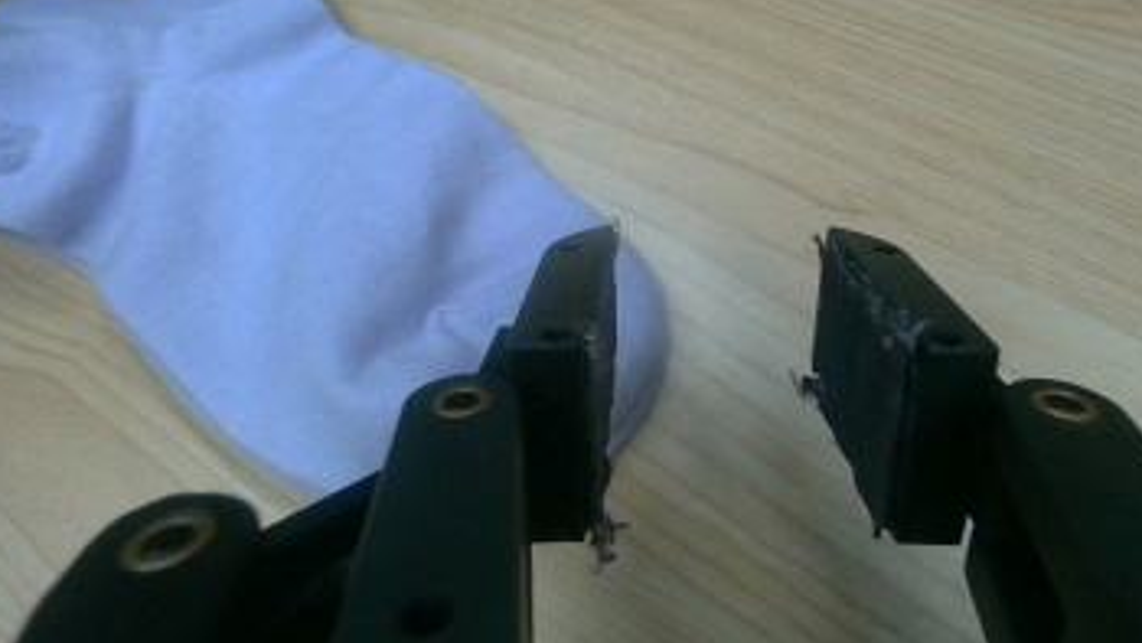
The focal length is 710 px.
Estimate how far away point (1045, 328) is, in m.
0.140
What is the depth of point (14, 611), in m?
0.124
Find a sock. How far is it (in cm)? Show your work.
Pixel: (288, 230)
Opposite edges: (121, 324), (356, 40)
Size in pixels = sqrt((356 - 121)**2 + (324 - 40)**2) = 369 px
True size ~ 8.5 cm
Depth = focal length * true size / size in pixels = 710 * 8.5 / 369 = 16.4 cm
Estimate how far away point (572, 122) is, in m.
0.171
